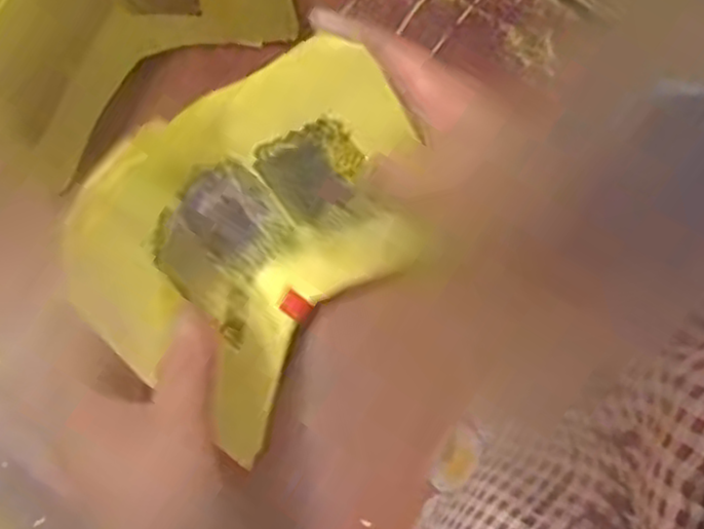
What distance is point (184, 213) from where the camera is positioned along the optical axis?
0.370 meters

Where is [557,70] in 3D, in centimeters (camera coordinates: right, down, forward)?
(12.9, -12.2, 47.8)

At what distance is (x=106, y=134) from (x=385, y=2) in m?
0.196

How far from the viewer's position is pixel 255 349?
382mm

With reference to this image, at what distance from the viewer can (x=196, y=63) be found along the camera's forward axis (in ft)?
1.544

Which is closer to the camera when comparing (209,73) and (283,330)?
(283,330)

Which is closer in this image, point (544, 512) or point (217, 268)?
point (544, 512)

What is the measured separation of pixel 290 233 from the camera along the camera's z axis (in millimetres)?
403

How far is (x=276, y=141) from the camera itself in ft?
1.165

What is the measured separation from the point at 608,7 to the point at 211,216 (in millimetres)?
272

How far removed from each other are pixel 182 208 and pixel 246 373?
8.7cm

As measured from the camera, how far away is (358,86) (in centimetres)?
34.2

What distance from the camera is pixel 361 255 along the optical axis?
1.360ft

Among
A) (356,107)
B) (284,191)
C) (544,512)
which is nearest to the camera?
(544,512)

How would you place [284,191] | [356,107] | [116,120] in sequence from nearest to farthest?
[356,107]
[284,191]
[116,120]

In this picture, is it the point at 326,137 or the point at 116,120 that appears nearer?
the point at 326,137

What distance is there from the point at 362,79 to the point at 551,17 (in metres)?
0.203

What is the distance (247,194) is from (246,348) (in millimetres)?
78

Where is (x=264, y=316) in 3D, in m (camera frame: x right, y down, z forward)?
(-0.046, 0.027, 0.398)

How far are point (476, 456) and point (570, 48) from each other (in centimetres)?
29.4

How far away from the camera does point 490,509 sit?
0.254m

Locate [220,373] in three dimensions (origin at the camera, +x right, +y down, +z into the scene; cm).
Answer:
(-6.1, 5.0, 35.0)

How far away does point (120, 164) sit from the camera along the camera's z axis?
347 millimetres
